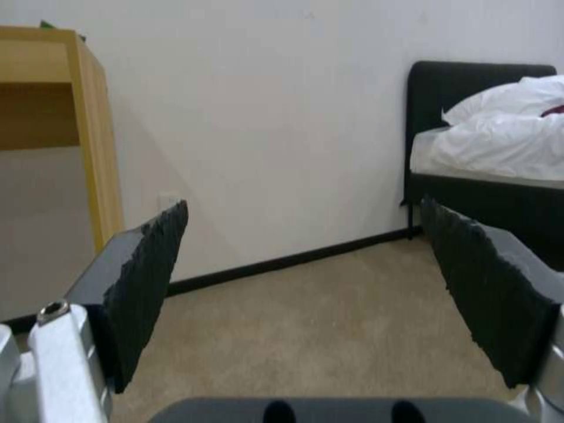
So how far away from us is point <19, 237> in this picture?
1.17 meters
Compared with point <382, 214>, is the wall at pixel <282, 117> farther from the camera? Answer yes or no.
no
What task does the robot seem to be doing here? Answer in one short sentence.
No clear task is visible; the open gripper is just facing a wall and carpet in what looks like a bedroom.
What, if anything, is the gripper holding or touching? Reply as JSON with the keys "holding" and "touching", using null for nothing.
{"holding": null, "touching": null}
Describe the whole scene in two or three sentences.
The view shows a room with a plain pale wall, a dark baseboard and beige carpet. A light wooden piece of furniture stands on the left, and a bed with a dark frame and rumpled white bedding is on the right. Two dark gripper fingers stand open in the foreground.
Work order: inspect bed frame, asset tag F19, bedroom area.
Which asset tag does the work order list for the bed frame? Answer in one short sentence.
The bed frame's asset tag is F19.
